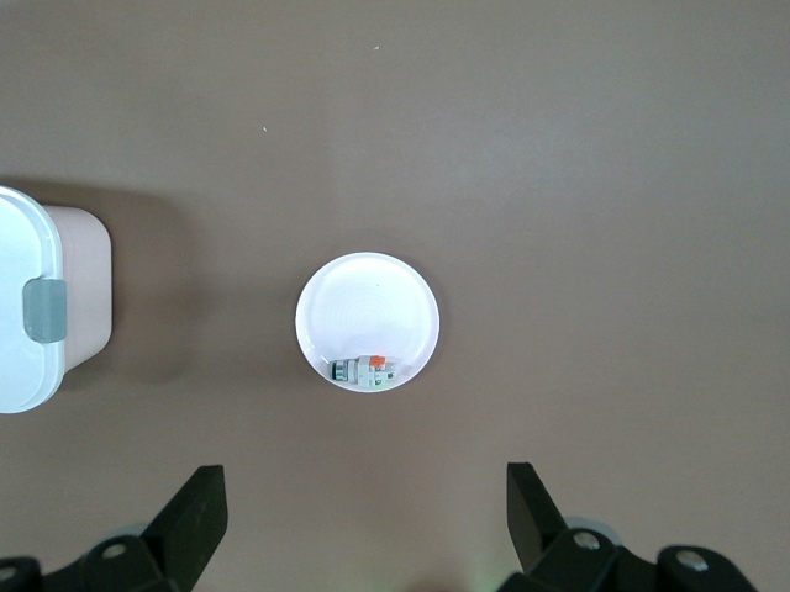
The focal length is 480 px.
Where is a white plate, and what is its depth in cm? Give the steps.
Pixel: (365, 305)
Edge pixels: (295, 322), (438, 322)
Size in the image = 438 - 295 = 143 px
Physical size ≈ 18.4 cm
Depth = focal length · physical size / size in the image = 480 · 18.4 / 143 = 61.8 cm
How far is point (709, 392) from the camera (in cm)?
63.4
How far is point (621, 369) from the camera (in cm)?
63.2
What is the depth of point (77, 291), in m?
0.53
